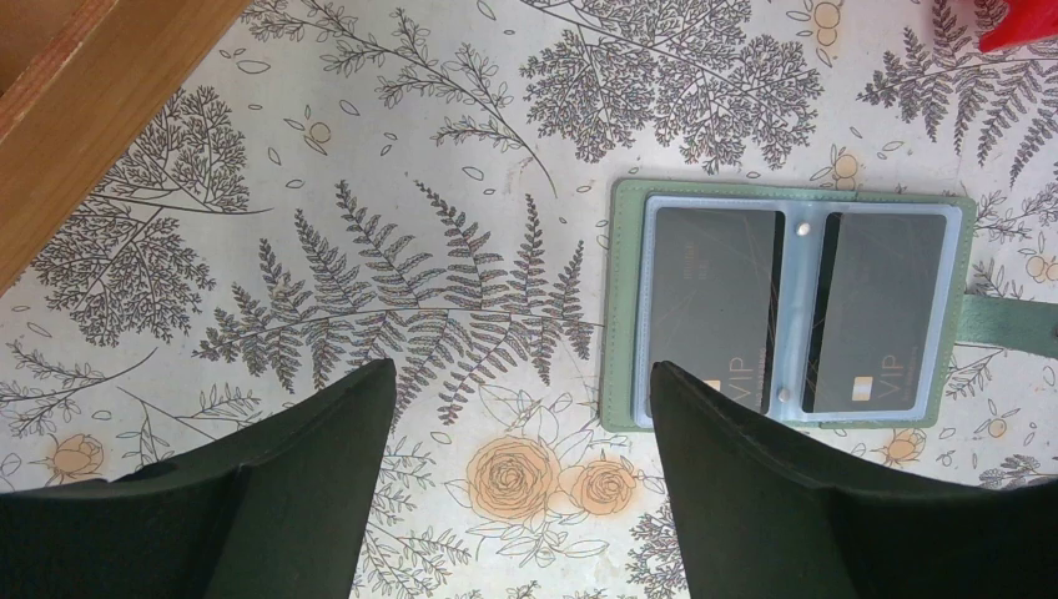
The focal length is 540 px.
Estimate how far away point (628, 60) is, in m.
0.206
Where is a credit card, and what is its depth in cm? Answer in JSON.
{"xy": [718, 246], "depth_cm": 21.2}
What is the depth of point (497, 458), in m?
0.229
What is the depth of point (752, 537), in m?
0.083
